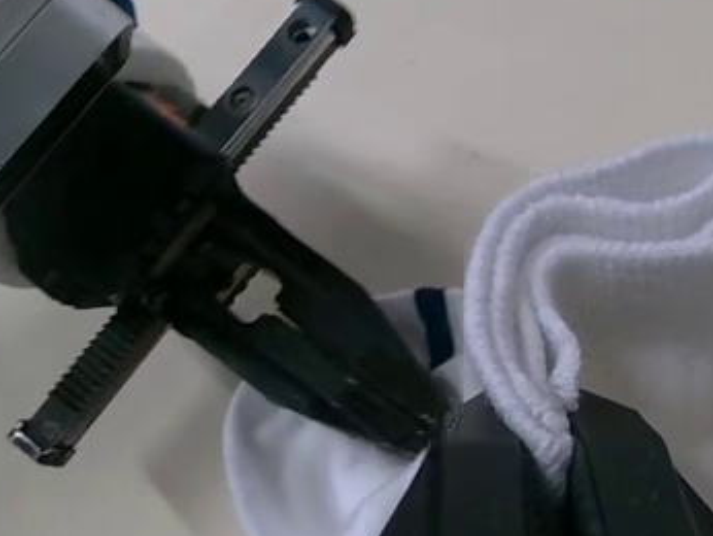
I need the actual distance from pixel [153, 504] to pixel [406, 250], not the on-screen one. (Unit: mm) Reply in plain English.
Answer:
Around 101 millimetres, point to point.
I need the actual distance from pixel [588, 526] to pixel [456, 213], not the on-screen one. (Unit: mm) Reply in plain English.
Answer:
Around 170 millimetres, point to point.
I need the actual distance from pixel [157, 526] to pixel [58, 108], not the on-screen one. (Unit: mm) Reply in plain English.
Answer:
Around 136 millimetres, point to point.
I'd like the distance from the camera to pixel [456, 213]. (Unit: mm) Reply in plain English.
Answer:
That's 231 millimetres.
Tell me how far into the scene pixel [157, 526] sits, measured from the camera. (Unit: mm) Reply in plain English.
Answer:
About 225 millimetres from the camera.
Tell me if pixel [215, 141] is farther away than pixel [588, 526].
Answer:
Yes
